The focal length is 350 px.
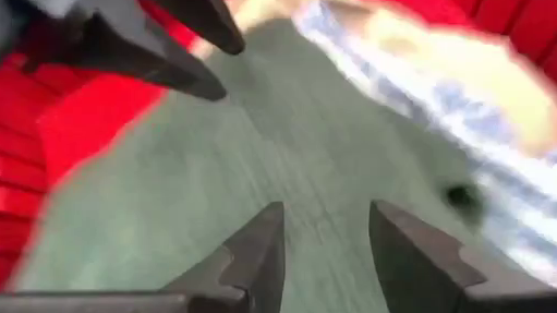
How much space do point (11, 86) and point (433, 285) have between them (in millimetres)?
413

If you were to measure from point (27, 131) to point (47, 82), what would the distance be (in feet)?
0.18

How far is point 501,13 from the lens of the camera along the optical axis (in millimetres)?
304

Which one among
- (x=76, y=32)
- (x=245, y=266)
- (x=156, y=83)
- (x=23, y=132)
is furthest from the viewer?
(x=23, y=132)

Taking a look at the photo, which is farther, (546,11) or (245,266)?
(546,11)

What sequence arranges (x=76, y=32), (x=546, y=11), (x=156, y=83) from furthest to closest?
(x=546, y=11)
(x=156, y=83)
(x=76, y=32)

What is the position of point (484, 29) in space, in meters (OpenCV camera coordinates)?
(0.195, -0.119, 0.327)

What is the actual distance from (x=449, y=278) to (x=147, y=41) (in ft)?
0.51

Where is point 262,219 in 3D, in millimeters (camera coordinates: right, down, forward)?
(-4, 16, 89)

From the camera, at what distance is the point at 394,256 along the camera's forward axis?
0.08 m

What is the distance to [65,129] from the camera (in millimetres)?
372

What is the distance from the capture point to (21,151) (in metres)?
0.34

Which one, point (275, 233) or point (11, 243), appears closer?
point (275, 233)

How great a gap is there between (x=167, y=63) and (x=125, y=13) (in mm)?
27

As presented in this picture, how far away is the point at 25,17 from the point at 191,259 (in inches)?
4.77

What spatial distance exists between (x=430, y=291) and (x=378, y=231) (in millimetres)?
29

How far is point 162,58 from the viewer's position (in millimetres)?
167

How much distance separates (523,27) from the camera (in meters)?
0.29

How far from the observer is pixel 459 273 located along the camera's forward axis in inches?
2.41

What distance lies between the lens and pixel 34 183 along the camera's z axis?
13.03 inches

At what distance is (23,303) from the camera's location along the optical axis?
3.5 cm

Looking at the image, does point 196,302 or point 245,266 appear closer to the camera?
point 196,302

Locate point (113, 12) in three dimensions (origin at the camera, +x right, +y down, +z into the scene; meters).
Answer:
(-0.070, -0.062, 0.154)
